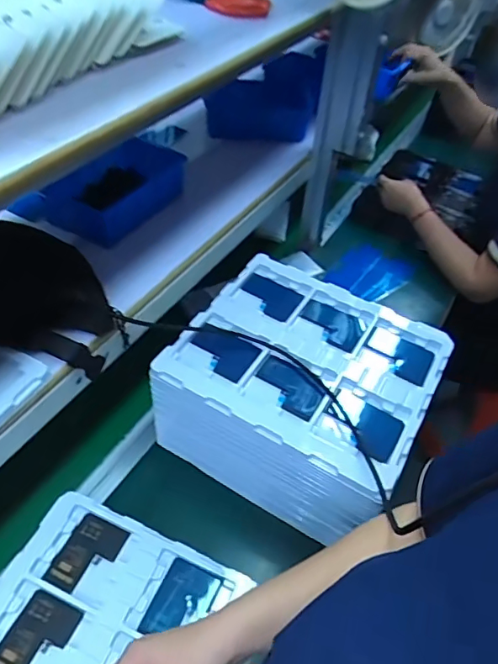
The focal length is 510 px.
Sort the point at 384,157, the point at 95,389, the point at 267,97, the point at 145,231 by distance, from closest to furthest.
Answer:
1. the point at 95,389
2. the point at 145,231
3. the point at 267,97
4. the point at 384,157

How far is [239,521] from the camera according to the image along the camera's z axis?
83.4cm

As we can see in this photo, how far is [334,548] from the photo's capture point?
464 mm

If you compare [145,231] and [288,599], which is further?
[145,231]

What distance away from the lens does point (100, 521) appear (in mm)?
650

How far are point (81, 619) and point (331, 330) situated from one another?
0.46 m

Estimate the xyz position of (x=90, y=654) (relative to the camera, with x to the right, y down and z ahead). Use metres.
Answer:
(-0.173, 0.351, 0.554)

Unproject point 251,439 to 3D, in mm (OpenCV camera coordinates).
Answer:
(4, 128, 607)

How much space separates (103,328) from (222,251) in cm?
27.1

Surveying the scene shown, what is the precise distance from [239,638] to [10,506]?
1.340 feet

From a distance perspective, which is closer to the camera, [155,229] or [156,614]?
[156,614]

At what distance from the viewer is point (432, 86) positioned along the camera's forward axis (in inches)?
47.08

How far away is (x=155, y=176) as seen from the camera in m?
0.78

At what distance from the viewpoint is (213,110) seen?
894mm

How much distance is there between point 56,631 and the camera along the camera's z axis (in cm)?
56.8

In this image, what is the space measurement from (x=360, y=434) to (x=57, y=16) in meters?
0.51

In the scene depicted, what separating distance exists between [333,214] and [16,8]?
866 millimetres

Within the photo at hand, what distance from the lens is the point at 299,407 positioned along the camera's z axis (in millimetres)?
620

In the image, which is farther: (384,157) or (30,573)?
(384,157)

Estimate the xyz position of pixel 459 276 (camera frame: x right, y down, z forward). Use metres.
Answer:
(0.427, -0.113, 1.032)

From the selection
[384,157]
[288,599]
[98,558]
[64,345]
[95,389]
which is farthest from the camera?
[384,157]

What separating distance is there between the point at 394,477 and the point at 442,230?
666mm

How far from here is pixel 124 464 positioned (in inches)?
29.48
